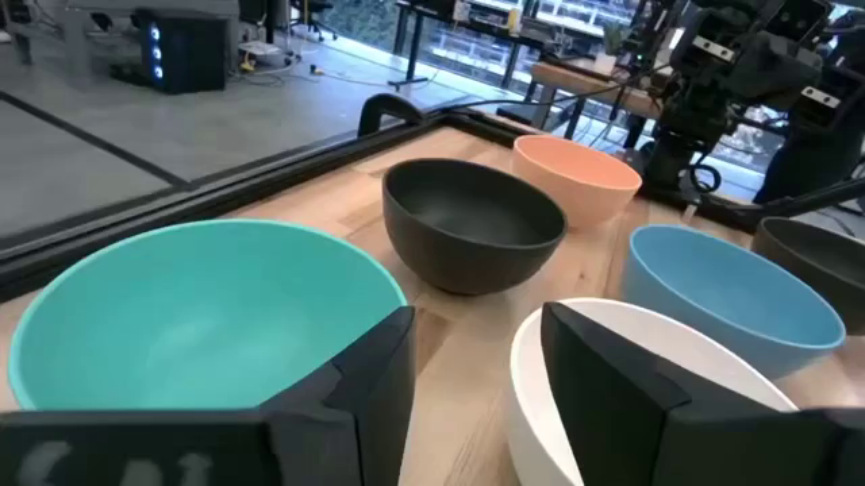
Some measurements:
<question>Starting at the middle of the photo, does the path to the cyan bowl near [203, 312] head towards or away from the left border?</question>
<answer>Towards.</answer>
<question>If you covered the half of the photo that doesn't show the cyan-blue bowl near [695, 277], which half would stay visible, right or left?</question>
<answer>Right.</answer>
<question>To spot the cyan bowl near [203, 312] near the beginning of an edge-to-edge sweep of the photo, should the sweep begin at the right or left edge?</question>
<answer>Left.</answer>
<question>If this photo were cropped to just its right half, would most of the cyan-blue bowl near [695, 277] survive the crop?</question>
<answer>Yes.</answer>
